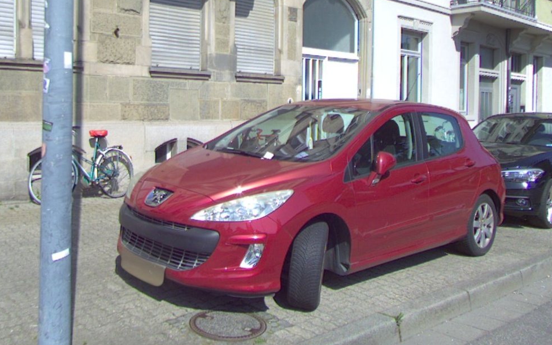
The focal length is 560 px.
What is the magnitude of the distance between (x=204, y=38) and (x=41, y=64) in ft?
10.1

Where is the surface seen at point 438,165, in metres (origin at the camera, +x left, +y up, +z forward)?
(-1.43, 0.07, 5.27)

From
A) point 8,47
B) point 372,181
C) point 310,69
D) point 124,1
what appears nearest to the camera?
point 372,181

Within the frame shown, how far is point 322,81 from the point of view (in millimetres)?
11923

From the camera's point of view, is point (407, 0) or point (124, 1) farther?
point (407, 0)

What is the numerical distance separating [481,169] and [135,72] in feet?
16.5

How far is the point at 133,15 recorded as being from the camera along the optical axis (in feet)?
26.9

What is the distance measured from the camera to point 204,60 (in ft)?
30.9

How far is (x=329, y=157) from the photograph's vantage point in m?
4.25

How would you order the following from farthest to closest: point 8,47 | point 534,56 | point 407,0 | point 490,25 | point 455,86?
point 534,56 > point 490,25 > point 455,86 > point 407,0 > point 8,47

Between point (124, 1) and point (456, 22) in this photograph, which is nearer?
point (124, 1)

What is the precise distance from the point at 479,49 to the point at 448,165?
12838 millimetres

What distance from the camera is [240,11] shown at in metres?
10.1

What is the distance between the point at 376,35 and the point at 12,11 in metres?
8.31

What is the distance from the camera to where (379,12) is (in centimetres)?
1291

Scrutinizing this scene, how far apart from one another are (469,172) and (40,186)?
208 inches

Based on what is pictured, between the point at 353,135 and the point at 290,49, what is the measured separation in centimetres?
657

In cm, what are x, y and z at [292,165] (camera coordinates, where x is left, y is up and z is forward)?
(-11, 5, 417)

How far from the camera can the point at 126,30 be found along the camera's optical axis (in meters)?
8.14

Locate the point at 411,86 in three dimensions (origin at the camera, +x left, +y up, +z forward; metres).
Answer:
(-3.48, 2.19, 15.15)

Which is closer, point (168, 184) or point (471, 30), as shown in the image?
point (168, 184)

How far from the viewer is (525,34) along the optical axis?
19.3 meters

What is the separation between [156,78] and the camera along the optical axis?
28.3 ft
